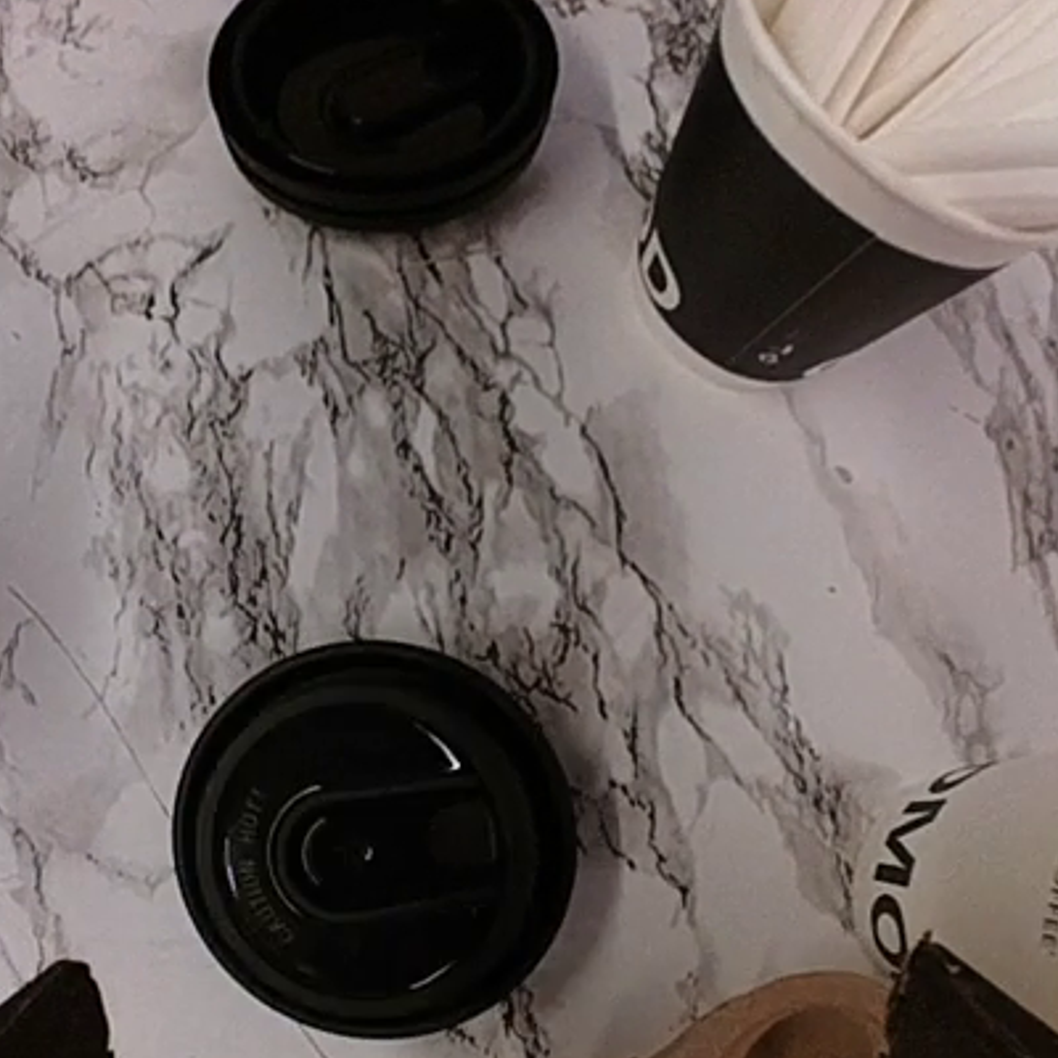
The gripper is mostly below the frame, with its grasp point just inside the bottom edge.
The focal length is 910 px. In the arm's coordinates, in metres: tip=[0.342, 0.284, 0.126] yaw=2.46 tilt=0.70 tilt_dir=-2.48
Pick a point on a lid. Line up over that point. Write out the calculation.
Lid: at (374, 845)
Where the gripper would land: (418, 913)
Gap right in the picture ≈ -0.009 m
Gap up in the picture ≈ 0.014 m
Picture right, in the arm's axes = (cos(yaw), sin(yaw)) = (cos(2.46), sin(2.46)) = (-0.777, 0.630)
Picture up, in the arm's axes = (-sin(yaw), cos(yaw)) = (-0.630, -0.777)
Move = gap right × picture right + gap up × picture up = -0.009 × (-0.777, 0.630) + 0.014 × (-0.630, -0.777) = (-0.002, -0.017) m
Target = tip + move = (0.342, 0.284) + (-0.002, -0.017) = (0.340, 0.267) m
Length of the move = √((-0.002)² + (-0.017)²) = 0.017 m
Already lined up (within 0.02 m)? 0.017 < 0.02, so yes
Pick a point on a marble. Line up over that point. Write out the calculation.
Marble: at (152, 437)
Where the gripper would land: (418, 913)
Gap right in the picture ≈ -0.063 m
Gap up in the picture ≈ 0.108 m
Picture right, in the arm's axes = (cos(yaw), sin(yaw)) = (cos(2.46), sin(2.46)) = (-0.777, 0.630)
Picture up, in the arm's axes = (-sin(yaw), cos(yaw)) = (-0.630, -0.777)
Move = gap right × picture right + gap up × picture up = -0.063 × (-0.777, 0.630) + 0.108 × (-0.630, -0.777) = (-0.019, -0.124) m
Target = tip + move = (0.342, 0.284) + (-0.019, -0.124) = (0.323, 0.160) m
Length of the move = √((-0.019)² + (-0.124)²) = 0.125 m
Already lined up (within 0.02 m)? 0.125 ≥ 0.02, so no
